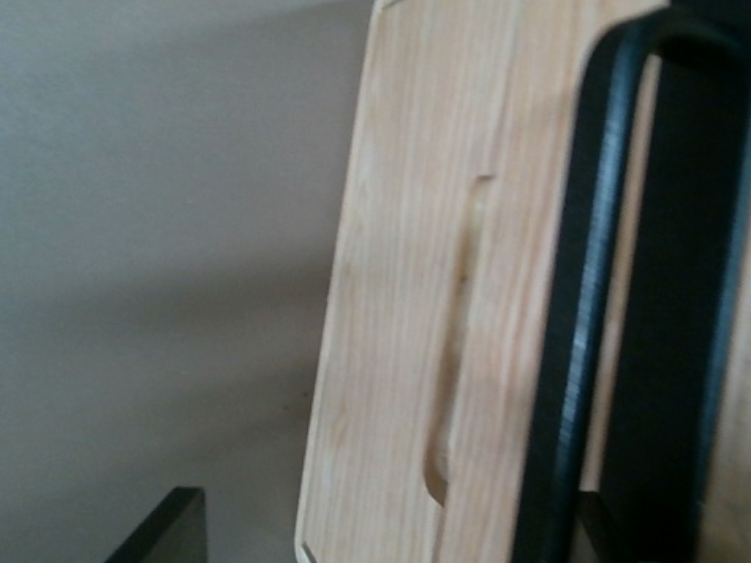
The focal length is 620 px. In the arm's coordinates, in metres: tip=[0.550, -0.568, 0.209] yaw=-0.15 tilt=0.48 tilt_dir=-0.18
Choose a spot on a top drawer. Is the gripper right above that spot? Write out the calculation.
Top drawer: pixel (408, 201)
Where the gripper would land: (233, 307)
Offset right in the picture ~ 0.065 m
Offset up in the picture ~ 0.061 m
Picture right, in the arm's axes = (cos(yaw), sin(yaw)) = (cos(-0.15), sin(-0.15)) = (0.989, -0.149)
Picture up, in the arm's axes = (-sin(yaw), cos(yaw)) = (0.149, 0.989)
Move = offset right * picture right + offset up * picture up = 0.065 * (0.989, -0.149) + 0.061 * (0.149, 0.989) = (0.073, 0.051) m
Target = tip + move = (0.550, -0.568) + (0.073, 0.051) = (0.623, -0.517) m
Distance to move = sqrt(0.073**2 + 0.051**2) = 0.089 m
Lined up (within 0.02 m)? 0.089 >= 0.02, so no
